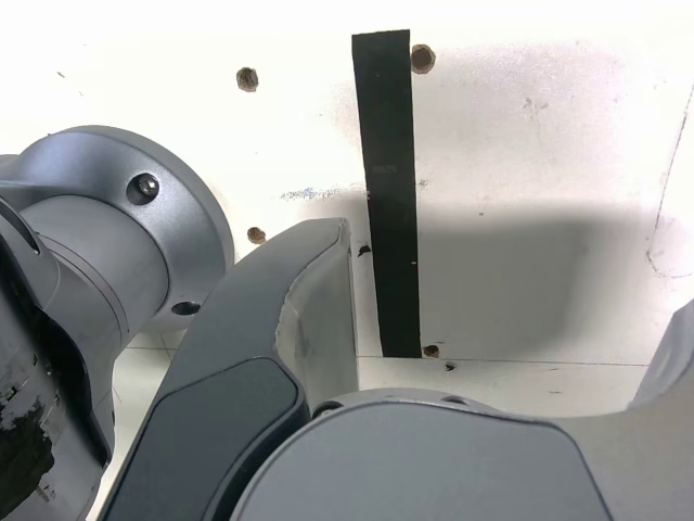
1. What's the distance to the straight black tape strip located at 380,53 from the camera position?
From the lens, the straight black tape strip located at 380,53 is about 0.147 m away.
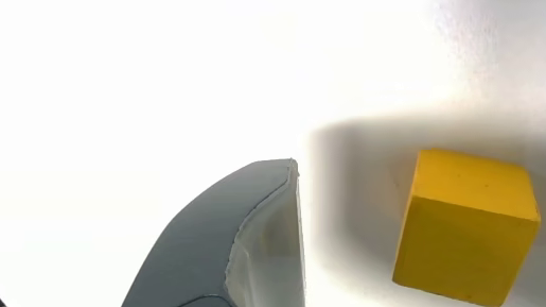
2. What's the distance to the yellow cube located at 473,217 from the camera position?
From the lens, the yellow cube located at 473,217 is about 0.134 m away.
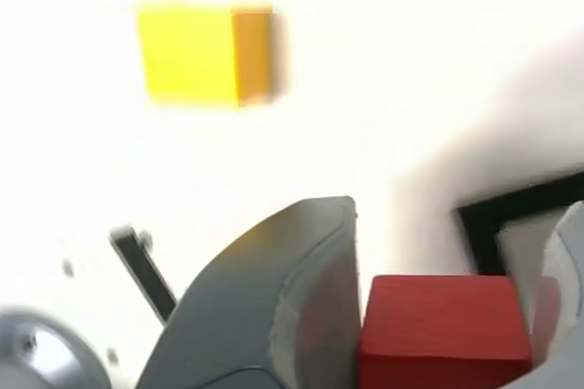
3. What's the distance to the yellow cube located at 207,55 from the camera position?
From the lens, the yellow cube located at 207,55 is about 0.201 m away.
